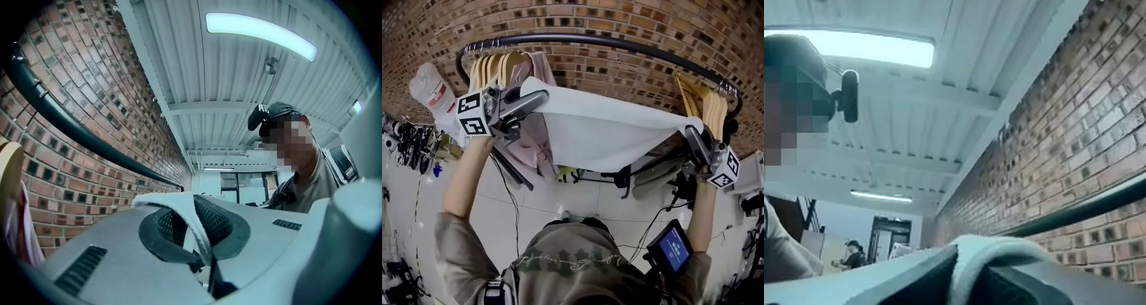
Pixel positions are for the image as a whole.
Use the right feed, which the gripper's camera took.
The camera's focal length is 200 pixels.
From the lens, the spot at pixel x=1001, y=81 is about 1.75 m away.
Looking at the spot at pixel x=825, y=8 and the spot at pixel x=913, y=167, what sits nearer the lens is the spot at pixel x=825, y=8.
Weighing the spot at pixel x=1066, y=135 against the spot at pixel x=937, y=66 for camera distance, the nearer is the spot at pixel x=1066, y=135.
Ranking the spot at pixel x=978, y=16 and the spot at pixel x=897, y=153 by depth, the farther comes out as the spot at pixel x=897, y=153.
